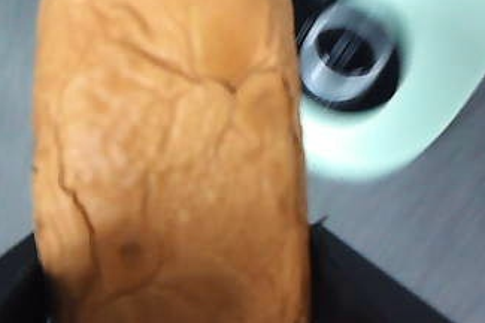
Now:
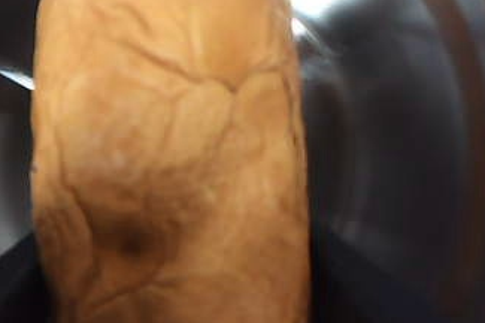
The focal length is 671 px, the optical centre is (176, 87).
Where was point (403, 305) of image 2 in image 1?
on the gripper
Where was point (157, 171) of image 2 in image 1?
moved
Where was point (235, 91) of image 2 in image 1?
moved
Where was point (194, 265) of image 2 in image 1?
moved
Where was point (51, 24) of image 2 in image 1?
moved
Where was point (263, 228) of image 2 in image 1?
moved
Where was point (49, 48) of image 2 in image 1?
moved
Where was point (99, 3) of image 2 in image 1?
moved
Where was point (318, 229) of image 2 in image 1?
on the gripper
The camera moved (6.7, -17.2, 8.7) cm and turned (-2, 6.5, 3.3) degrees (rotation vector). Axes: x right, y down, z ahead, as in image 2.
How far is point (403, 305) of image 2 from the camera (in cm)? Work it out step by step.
Match in image 1: it moves with the camera, so can't triangulate
Depth by eye ≈ 9.2 cm
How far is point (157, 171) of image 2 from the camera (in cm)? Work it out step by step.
Match in image 1: it moved, so can't triangulate
Depth by eye ≈ 10.0 cm
